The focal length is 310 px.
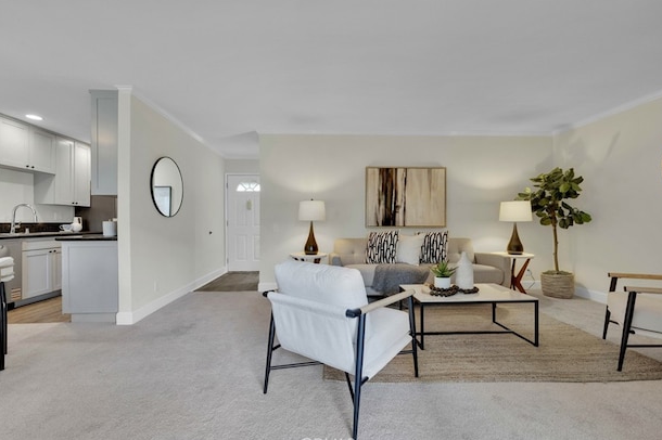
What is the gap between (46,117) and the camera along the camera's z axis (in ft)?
12.7

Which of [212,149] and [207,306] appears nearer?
[207,306]

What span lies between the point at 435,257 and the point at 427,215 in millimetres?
751

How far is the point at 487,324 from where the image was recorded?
3.06 metres

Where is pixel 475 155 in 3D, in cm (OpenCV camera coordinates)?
(222, -99, 476)

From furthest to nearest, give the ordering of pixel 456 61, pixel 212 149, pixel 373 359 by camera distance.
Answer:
1. pixel 212 149
2. pixel 456 61
3. pixel 373 359

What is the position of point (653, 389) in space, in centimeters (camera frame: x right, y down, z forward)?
(198, 104, 190)

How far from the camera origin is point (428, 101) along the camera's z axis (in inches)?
139

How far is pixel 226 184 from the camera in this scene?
6220mm

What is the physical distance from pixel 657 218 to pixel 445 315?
2460 mm

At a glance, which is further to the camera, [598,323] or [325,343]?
[598,323]

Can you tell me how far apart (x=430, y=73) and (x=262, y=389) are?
291 centimetres

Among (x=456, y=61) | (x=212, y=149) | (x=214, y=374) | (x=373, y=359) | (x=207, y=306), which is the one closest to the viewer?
(x=373, y=359)

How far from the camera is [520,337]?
2660mm

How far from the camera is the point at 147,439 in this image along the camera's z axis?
1.44 metres

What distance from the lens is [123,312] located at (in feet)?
10.0

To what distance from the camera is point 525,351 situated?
241cm

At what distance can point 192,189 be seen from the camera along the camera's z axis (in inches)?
185

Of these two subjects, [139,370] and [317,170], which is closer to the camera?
[139,370]

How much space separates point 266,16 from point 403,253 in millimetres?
3064

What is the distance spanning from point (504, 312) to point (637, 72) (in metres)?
2.59

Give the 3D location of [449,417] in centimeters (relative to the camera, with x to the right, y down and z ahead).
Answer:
(63, 105, 163)

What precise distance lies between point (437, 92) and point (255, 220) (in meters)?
4.21
